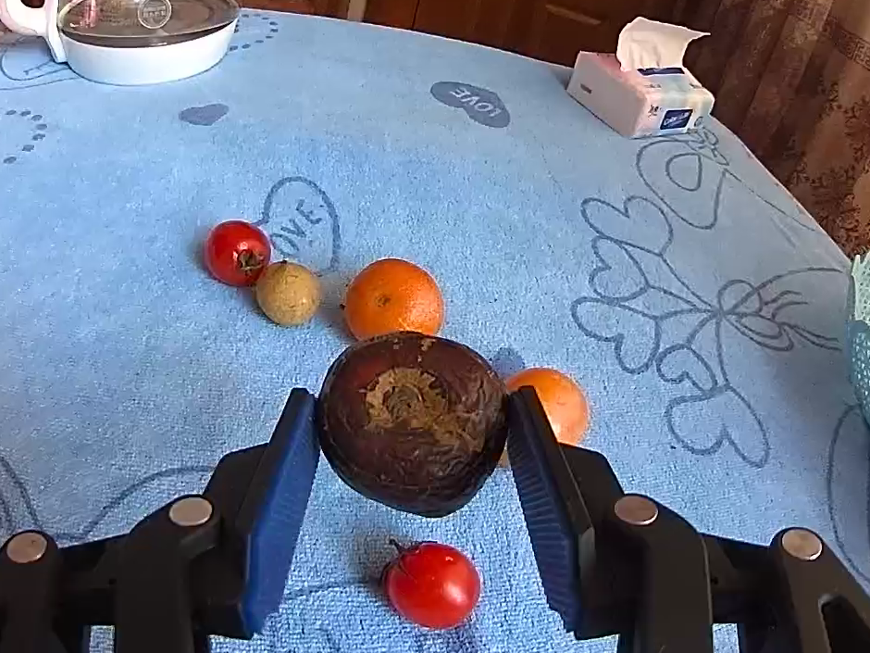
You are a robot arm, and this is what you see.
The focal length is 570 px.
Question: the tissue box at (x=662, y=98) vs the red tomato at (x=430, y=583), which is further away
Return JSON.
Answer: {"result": "tissue box"}

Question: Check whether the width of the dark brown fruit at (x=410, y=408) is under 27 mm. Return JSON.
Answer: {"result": false}

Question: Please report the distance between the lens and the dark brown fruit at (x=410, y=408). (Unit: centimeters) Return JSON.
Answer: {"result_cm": 10.9}

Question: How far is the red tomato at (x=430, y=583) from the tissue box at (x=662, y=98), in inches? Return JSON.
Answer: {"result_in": 17.8}

